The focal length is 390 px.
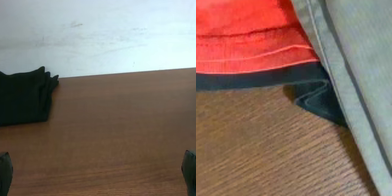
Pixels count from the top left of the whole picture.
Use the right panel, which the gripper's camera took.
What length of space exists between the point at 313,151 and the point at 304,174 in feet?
0.047

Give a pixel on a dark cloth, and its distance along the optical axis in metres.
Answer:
[243, 80], 0.218 metres

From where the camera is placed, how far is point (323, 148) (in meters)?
0.231

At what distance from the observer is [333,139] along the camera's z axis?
23.1 cm

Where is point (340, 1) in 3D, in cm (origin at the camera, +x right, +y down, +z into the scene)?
(2.2, -4.7, 19.1)

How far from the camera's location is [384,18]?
19.5 cm

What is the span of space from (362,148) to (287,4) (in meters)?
0.087

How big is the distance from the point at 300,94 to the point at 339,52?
0.036m

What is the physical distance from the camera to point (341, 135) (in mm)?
232

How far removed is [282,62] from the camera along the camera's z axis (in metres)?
0.213

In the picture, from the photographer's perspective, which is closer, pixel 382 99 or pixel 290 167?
pixel 382 99

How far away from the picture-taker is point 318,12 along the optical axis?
20.1cm

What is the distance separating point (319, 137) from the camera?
0.756 ft

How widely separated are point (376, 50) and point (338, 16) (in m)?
0.025

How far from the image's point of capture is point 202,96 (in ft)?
0.728

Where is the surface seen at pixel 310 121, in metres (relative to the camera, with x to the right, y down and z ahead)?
(0.008, 0.013, 0.229)
